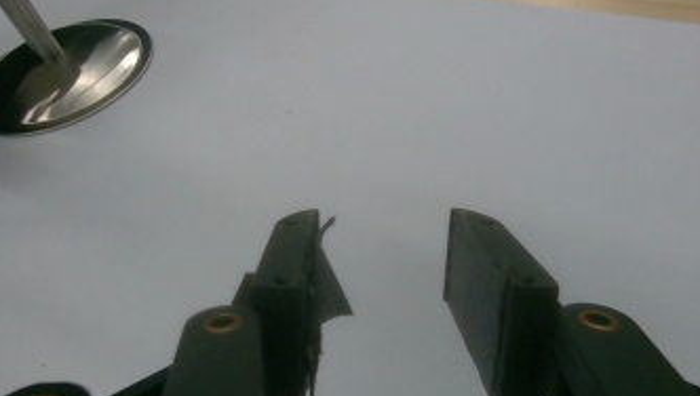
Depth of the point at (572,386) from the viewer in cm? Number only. 6.1
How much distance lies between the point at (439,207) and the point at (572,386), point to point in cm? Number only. 18.5
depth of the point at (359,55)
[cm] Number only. 33.7
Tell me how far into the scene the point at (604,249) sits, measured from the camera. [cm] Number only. 21.5
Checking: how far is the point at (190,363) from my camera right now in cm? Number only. 5.9
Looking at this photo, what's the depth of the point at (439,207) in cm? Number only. 24.4
